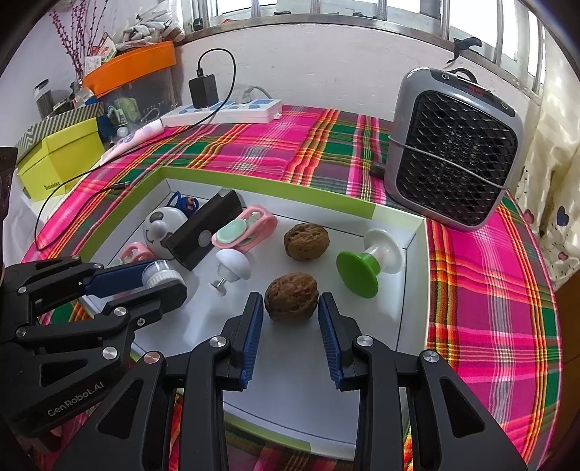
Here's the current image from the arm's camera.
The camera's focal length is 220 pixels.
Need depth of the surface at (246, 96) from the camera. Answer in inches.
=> 13.4 inches
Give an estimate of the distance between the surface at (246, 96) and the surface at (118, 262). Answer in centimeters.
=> 35.5 centimeters
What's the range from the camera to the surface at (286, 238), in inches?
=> 5.7 inches
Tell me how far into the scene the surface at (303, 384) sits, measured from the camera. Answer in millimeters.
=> 104 millimeters
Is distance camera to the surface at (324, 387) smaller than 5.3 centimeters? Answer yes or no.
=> no
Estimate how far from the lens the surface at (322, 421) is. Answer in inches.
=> 3.5 inches
